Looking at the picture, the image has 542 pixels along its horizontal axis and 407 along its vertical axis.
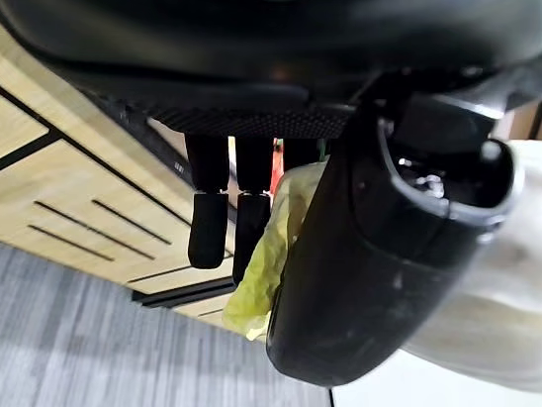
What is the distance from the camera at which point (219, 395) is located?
120.1cm

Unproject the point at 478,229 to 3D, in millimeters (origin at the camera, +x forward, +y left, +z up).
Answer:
(50, -35, -4)

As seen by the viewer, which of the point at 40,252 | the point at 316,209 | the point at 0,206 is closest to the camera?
the point at 316,209

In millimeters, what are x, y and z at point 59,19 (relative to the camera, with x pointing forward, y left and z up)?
(47, 31, 27)

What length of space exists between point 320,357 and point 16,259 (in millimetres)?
902

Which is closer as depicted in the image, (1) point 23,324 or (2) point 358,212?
(2) point 358,212

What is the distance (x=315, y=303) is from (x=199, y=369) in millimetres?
1275

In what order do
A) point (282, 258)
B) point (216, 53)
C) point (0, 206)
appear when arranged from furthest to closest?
point (0, 206) → point (282, 258) → point (216, 53)

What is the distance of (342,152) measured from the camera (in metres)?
0.061

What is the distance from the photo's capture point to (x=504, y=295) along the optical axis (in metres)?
0.074

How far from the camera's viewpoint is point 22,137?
417 millimetres

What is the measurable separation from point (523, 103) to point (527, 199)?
1.42 inches

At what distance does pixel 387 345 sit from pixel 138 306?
1079mm

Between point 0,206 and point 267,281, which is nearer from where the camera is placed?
point 267,281

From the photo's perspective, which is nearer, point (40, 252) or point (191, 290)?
point (40, 252)

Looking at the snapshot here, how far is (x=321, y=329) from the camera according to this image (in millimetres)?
74

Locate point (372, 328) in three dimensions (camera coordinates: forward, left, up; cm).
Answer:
(6.7, -2.3, -2.8)

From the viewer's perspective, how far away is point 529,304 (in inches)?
2.84

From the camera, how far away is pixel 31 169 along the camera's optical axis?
473 mm

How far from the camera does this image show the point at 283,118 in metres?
0.078

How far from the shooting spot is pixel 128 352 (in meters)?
0.912

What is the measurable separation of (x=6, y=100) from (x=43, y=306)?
587mm

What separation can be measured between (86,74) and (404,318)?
0.077m
